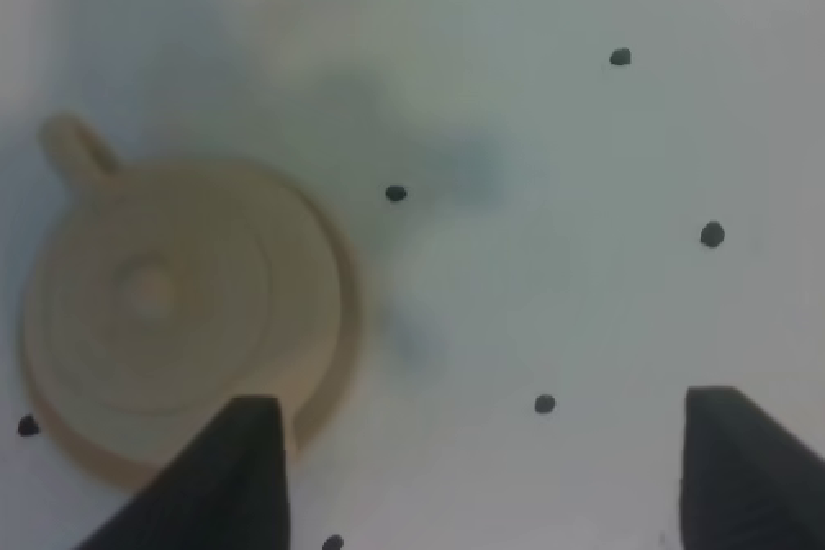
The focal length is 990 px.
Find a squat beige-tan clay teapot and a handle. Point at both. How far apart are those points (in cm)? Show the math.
Squat beige-tan clay teapot: at (184, 293), depth ≈ 27.0 cm
Handle: at (82, 157), depth ≈ 33.6 cm
Difference across the image ≈ 6.3 cm
Depth difference = 33.6 - 27.0 = 6.6 cm
Total distance = √(difference across the image² + depth difference²) = √(6.3² + 6.6²) = 9.1 cm
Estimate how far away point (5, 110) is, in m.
0.340
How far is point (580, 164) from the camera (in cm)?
34.5
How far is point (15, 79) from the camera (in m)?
0.343
